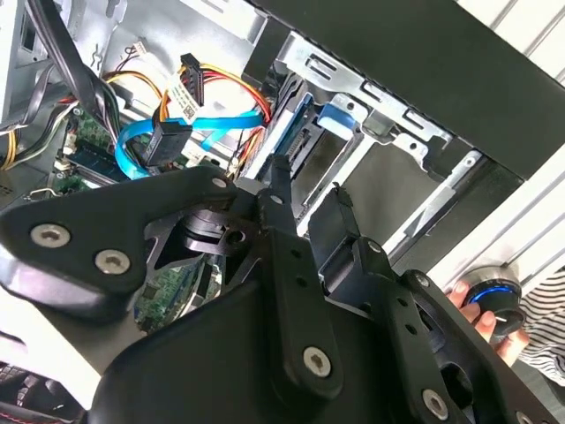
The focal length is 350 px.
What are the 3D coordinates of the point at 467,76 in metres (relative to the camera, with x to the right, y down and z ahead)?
(0.071, -0.051, 0.131)

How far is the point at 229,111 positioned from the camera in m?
0.314

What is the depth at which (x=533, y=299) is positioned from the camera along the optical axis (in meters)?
0.656

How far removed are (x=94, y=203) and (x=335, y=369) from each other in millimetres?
61

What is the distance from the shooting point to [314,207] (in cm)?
18.6

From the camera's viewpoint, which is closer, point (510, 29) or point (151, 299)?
point (510, 29)

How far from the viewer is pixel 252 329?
0.072m

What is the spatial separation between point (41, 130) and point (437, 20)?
0.338 meters

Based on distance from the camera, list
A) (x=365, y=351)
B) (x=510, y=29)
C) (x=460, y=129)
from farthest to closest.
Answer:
(x=510, y=29)
(x=460, y=129)
(x=365, y=351)

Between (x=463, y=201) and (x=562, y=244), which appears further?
(x=562, y=244)

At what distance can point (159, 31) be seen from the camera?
0.923 feet

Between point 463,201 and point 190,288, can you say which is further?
point 190,288

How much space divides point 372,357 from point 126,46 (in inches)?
11.96

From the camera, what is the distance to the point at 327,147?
0.170 meters

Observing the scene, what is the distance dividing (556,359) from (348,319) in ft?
2.821

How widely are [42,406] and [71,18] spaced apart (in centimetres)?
32.6

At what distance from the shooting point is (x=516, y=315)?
0.372 meters

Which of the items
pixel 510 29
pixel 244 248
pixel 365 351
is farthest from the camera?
pixel 510 29

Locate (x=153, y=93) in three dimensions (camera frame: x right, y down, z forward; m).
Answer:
(-0.111, -0.102, 0.302)

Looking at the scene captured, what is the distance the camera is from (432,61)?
129 millimetres

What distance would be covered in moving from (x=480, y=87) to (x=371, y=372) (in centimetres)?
11.6

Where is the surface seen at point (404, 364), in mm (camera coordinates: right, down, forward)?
(26, 32, 72)

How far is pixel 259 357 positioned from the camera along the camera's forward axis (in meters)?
0.066
